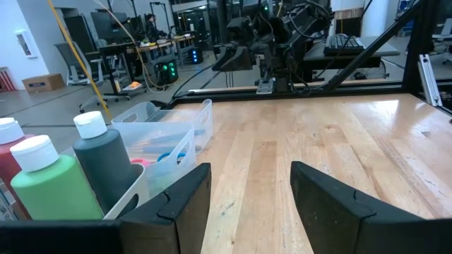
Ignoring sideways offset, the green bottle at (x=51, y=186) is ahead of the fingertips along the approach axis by 0.067 m.
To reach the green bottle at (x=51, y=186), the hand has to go left.
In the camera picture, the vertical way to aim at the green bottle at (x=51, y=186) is down.
